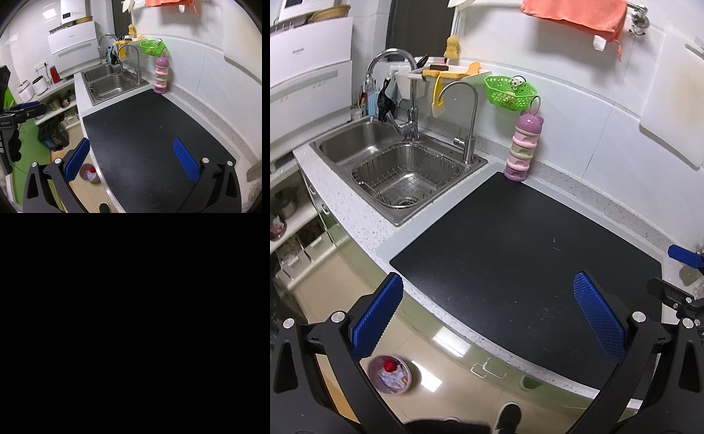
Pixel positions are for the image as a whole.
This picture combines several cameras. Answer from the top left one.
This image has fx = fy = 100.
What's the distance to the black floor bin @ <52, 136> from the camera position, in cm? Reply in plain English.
I'd say 99.0 cm.
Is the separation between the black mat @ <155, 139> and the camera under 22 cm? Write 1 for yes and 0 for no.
0
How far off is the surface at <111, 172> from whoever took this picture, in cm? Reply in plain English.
Roughly 28.6 cm.
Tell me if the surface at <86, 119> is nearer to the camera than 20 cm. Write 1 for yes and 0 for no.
0
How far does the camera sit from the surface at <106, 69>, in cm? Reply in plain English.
About 112.8 cm from the camera.
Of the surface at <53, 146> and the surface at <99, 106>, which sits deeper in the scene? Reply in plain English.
The surface at <53, 146> sits farther back.
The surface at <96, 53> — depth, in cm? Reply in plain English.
Somewhere near 98.4 cm.
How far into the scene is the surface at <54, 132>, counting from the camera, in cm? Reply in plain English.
I'd estimate 98.6 cm.
